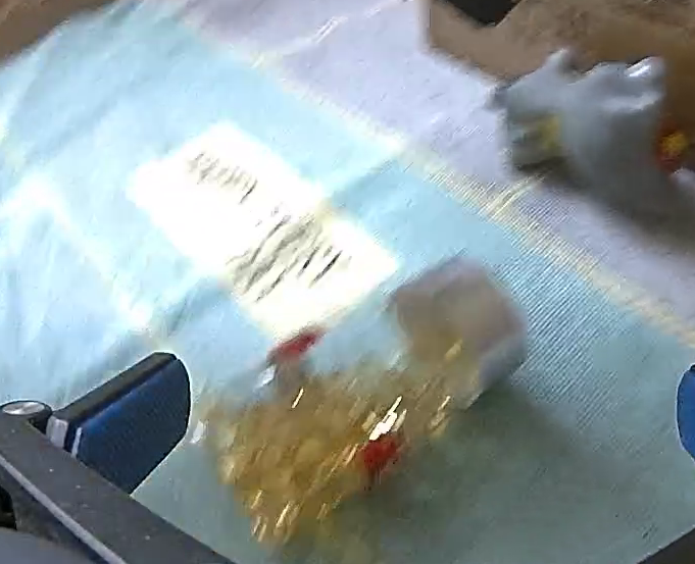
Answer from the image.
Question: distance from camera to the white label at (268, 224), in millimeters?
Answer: 292 mm

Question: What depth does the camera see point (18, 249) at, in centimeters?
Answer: 29.6 cm

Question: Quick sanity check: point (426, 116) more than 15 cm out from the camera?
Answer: yes

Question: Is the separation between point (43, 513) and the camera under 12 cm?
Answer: yes

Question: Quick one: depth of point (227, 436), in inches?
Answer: 8.4 in

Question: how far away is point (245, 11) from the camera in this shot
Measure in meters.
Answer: 0.404 m

